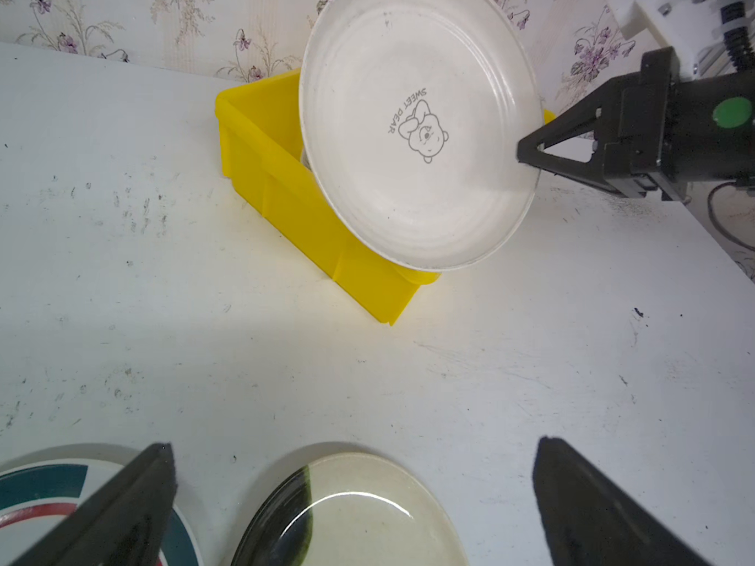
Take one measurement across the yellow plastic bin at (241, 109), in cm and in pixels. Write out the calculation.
True size ≈ 24.4 cm
Edges: (236, 87), (396, 318)
Size in the image = √((396 − 236)² + (318 − 87)²) = 281 px
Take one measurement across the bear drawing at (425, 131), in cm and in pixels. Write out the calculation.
True size ≈ 3.4 cm
Edges: (409, 116), (442, 147)
Size in the image = √((442 − 409)² + (147 − 116)²) = 45 px
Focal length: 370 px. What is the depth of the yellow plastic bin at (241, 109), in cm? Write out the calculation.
Depth = focal length × true size / size in the image = 370 × 24.4 / 281 = 32.1 cm
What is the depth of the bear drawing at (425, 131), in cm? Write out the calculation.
Depth = focal length × true size / size in the image = 370 × 3.4 / 45 = 28.0 cm
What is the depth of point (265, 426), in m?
0.271
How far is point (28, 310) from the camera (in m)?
0.278
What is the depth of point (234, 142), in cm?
34.2
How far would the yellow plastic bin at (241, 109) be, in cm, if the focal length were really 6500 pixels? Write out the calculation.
Depth = focal length × true size / size in the image = 6500 × 24.4 / 281 = 564.4 cm
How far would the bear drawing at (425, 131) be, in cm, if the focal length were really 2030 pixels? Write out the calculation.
Depth = focal length × true size / size in the image = 2030 × 3.4 / 45 = 153.4 cm
